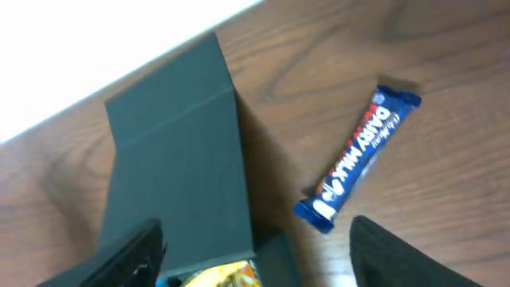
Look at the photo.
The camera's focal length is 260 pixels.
Q1. How far to the left or right of where the gripper is pointing is the Dairy Milk bar @ (358, 160), in centimeters? Tell me briefly.
A1. Should be 9.3 centimeters right.

Q2. How far to the side of the end effector does the lid @ (176, 143) lie, in centimeters? Answer in a sentence.
A2. It comes to 9.6 centimeters left.

Q3. Report the distance the Dairy Milk bar @ (358, 160) lies ahead of the fingertips along the gripper's heading. Measure in centimeters. Tell me briefly.
A3. Something like 12.9 centimeters.

